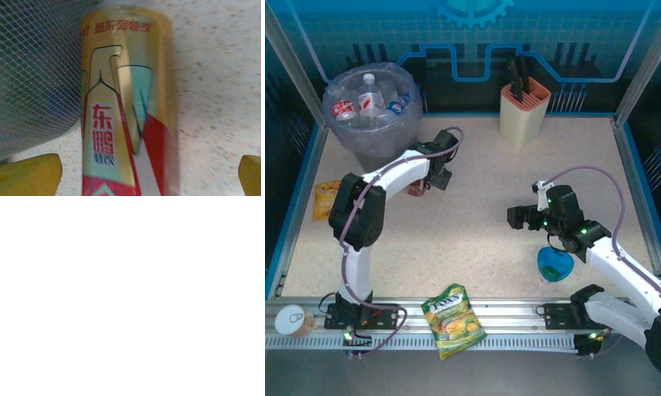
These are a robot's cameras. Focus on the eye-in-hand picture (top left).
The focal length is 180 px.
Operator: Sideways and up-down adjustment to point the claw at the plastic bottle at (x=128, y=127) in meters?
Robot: 0.012 m to the left, 0.013 m up
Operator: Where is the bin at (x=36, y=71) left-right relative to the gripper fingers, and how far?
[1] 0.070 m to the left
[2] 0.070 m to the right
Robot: [1]
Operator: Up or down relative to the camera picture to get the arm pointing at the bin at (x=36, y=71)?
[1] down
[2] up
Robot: [2]
